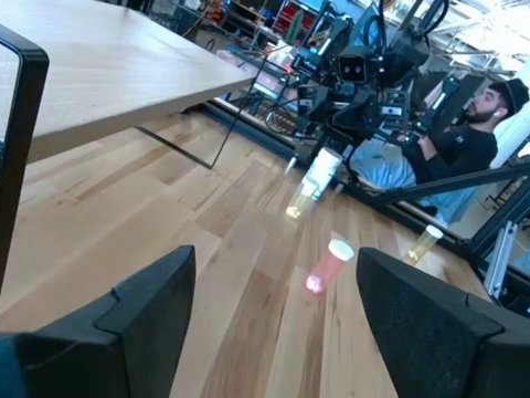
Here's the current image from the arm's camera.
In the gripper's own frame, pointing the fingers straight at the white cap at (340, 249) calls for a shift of 8.2cm right and 11.8cm down.
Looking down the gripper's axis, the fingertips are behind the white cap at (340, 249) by 23.7cm.
